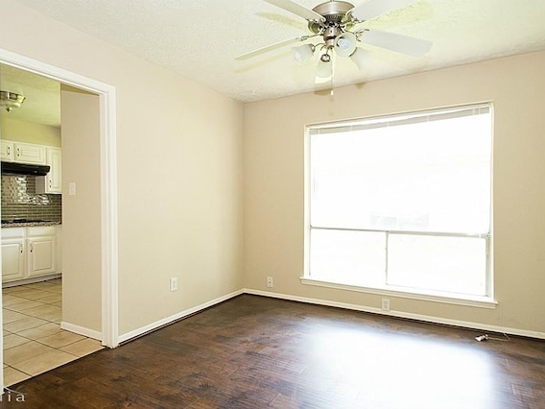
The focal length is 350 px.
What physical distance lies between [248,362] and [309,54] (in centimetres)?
226

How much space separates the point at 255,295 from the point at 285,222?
109 cm

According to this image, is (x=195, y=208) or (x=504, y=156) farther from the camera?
(x=195, y=208)

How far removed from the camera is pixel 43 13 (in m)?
2.39

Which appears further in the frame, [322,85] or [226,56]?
[322,85]

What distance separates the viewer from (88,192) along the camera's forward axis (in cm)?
309

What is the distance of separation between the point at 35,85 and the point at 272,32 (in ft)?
9.50

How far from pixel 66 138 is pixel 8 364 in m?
1.96

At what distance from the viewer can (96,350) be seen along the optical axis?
283 cm

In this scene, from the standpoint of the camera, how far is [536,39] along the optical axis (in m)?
2.95

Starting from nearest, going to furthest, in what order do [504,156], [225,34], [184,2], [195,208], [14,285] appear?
[184,2] → [225,34] → [504,156] → [195,208] → [14,285]

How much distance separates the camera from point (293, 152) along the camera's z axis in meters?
4.38

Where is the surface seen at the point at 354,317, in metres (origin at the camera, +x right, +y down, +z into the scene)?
(0.88, 1.22, 3.77)

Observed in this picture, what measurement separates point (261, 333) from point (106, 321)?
54.7 inches

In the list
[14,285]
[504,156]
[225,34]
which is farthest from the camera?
[14,285]

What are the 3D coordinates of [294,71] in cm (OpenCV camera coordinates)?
(22, -137, 357)

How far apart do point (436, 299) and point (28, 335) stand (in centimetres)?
397

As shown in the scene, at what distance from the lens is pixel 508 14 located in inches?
99.7

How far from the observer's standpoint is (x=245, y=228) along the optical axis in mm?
4735

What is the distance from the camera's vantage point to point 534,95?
321 centimetres

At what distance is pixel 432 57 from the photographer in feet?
10.7

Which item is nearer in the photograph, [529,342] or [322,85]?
[529,342]

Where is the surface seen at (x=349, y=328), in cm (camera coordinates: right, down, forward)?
(76, 122, 343)
